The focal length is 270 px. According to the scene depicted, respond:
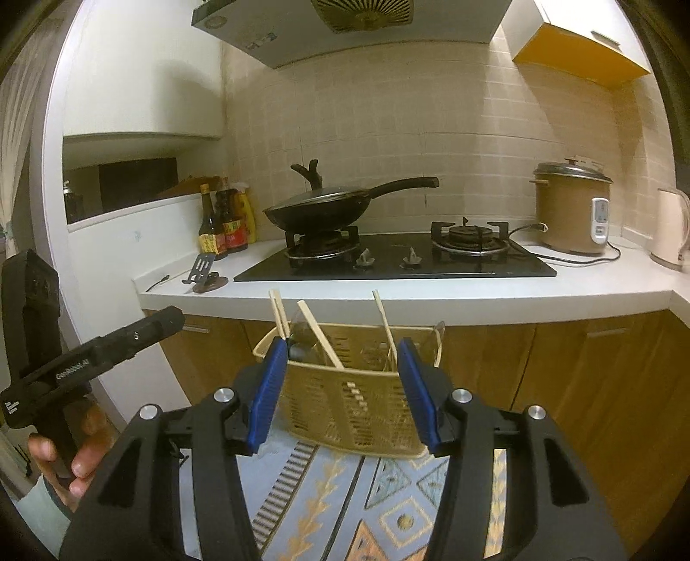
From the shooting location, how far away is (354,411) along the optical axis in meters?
0.242

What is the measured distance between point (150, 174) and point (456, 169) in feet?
4.276

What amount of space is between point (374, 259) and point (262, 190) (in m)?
0.675

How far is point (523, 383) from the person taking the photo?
434 millimetres

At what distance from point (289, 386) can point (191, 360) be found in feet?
1.867

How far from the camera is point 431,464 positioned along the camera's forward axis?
0.240 metres

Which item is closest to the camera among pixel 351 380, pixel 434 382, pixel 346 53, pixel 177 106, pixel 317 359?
pixel 434 382

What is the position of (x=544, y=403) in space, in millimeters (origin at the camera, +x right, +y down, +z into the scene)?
(470, 287, 438)

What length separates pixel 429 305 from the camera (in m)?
0.408

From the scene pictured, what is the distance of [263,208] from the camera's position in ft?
3.505

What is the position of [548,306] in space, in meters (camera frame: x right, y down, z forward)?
(0.347, 0.044, 0.350)

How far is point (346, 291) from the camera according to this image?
0.473 meters

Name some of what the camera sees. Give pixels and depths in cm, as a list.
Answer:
- slotted plastic basket (345,406): 24.2 cm
- patterned cloth (328,496): 22.0 cm

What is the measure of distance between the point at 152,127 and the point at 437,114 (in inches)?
39.00

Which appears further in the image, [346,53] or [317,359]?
[346,53]

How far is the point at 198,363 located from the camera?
657 millimetres

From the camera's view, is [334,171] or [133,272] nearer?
[133,272]

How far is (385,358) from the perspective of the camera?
287 mm
